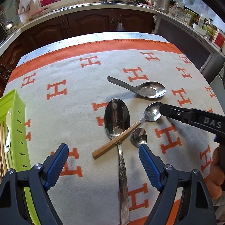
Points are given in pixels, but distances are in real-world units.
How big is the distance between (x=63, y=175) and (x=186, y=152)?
215 mm

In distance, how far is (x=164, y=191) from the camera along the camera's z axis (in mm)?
48

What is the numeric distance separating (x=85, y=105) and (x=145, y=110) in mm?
104

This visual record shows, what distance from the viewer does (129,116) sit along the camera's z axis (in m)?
0.161

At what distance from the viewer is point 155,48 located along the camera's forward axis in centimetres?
29.7

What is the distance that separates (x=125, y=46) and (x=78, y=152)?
313mm

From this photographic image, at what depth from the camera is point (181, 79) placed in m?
0.236

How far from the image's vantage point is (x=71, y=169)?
132 mm

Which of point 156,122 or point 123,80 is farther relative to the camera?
point 123,80

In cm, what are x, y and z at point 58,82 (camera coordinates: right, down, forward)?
(-11.6, -6.6, 20.4)

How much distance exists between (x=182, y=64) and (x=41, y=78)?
0.424m

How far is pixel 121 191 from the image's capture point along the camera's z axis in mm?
120

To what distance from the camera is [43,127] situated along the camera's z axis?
15.8cm

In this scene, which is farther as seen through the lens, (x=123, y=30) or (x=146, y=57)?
(x=123, y=30)

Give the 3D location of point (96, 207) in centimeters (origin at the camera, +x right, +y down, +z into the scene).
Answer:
(-1.9, 13.8, 10.8)

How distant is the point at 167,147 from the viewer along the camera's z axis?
15.5 cm

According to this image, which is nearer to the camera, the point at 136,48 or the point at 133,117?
the point at 133,117
